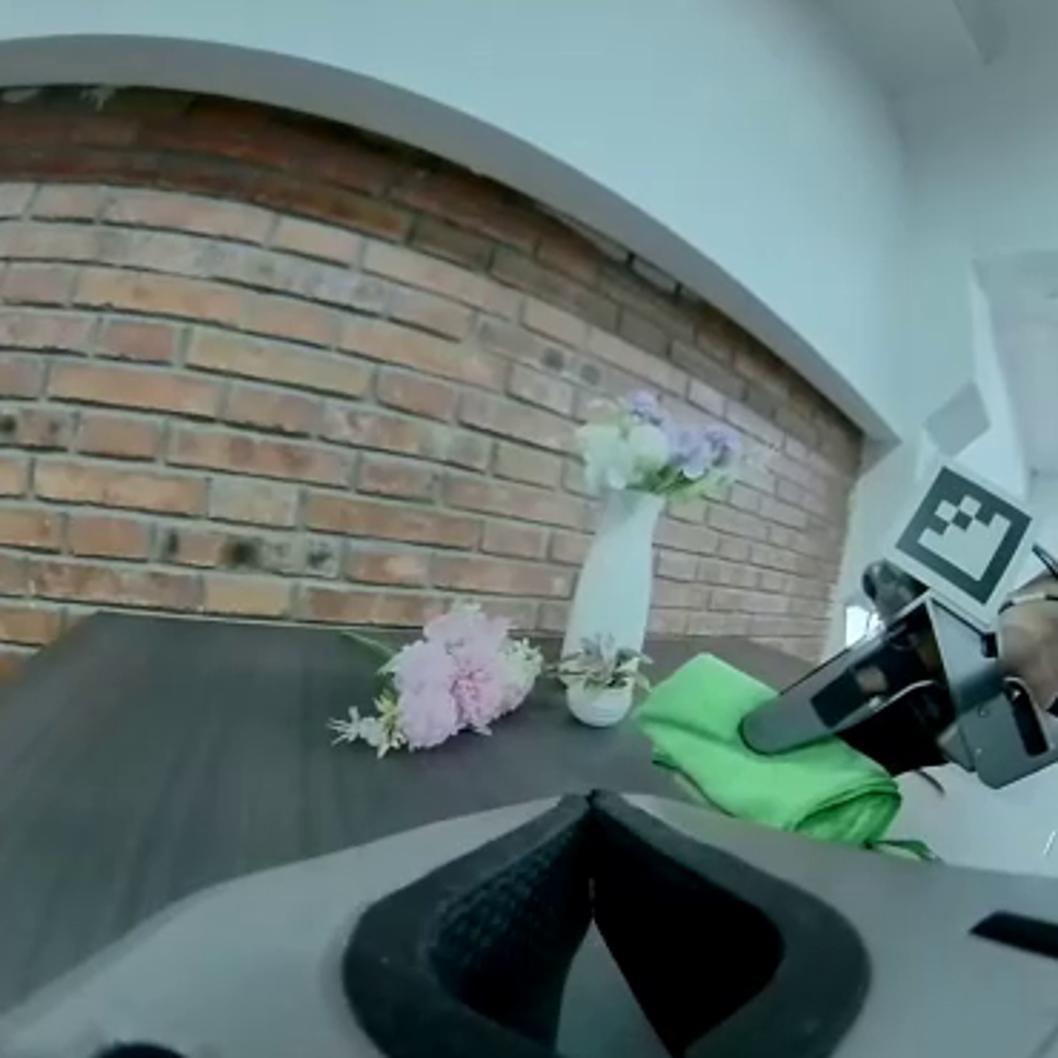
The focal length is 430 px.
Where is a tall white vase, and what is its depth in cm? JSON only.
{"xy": [621, 561], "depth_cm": 48.1}
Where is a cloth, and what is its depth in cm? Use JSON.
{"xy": [824, 790], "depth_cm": 20.6}
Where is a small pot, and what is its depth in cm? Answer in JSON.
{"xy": [596, 704], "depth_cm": 38.8}
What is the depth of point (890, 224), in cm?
97.2
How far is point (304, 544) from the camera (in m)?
0.50
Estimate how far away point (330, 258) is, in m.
0.44
